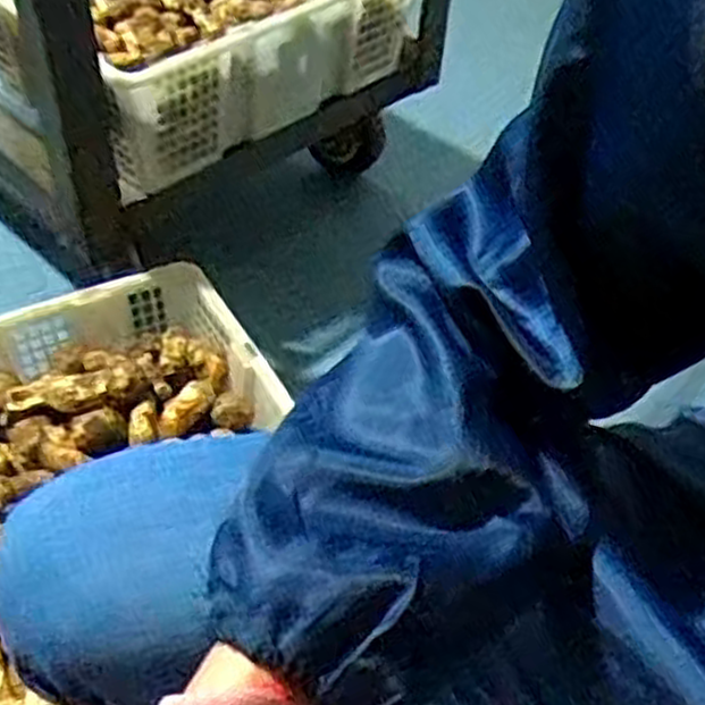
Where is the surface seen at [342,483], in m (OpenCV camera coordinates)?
(-0.004, 0.049, 0.337)

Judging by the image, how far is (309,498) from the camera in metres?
0.332

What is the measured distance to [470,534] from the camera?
346 mm

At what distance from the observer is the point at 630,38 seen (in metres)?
0.274

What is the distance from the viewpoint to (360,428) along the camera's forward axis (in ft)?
1.179

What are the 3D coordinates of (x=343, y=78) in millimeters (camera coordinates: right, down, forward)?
(-11, -339, 1088)

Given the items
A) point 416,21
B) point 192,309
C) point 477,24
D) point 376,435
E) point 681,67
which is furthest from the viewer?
point 477,24

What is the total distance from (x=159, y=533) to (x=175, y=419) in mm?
500

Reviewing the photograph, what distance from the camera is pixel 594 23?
0.923 ft

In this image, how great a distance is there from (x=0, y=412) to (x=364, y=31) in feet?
1.958

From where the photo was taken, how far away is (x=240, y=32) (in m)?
0.900

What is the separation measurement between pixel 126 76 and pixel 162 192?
17.5 cm

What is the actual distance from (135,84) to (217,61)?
0.094 m

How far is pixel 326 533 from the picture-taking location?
325 millimetres

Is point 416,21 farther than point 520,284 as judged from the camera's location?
Yes

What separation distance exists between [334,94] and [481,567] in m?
0.860

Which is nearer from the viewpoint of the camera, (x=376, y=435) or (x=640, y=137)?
(x=640, y=137)

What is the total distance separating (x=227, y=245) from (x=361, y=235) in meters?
0.257

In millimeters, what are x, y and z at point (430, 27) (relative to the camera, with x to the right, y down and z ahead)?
(106, -438, 1178)

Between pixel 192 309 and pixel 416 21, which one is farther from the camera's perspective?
pixel 416 21

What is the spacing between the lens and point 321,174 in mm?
1190

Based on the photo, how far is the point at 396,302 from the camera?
0.379 m

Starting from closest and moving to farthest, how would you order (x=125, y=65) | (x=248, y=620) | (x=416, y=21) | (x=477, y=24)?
(x=248, y=620)
(x=125, y=65)
(x=416, y=21)
(x=477, y=24)
